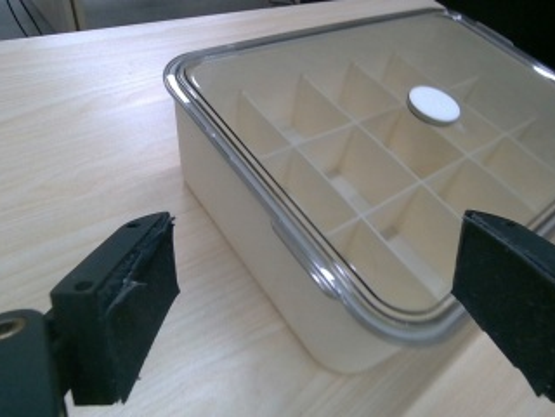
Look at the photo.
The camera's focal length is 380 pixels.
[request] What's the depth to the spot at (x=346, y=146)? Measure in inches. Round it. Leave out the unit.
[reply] 11
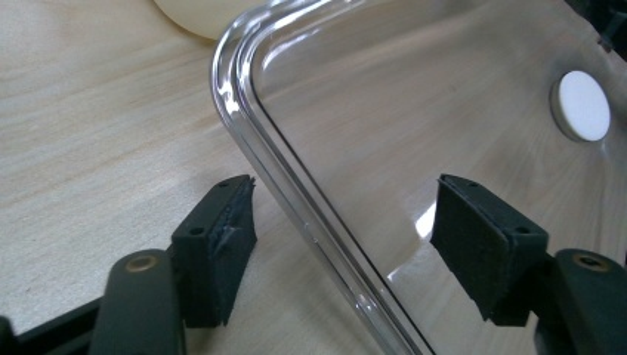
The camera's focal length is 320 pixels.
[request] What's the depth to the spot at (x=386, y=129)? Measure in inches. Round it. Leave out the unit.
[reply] 6
